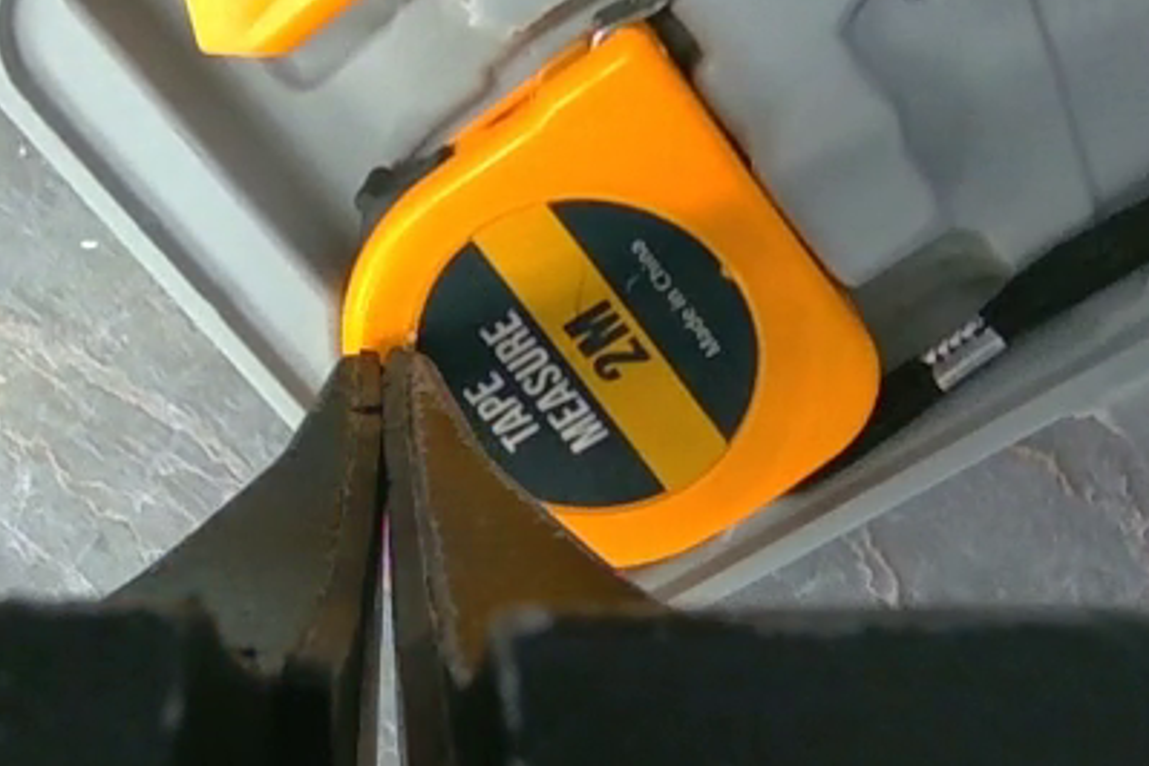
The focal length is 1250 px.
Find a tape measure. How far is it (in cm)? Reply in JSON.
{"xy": [586, 266], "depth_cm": 14.5}
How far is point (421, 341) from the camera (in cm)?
15.1
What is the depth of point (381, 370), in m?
0.135
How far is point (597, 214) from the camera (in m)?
0.143
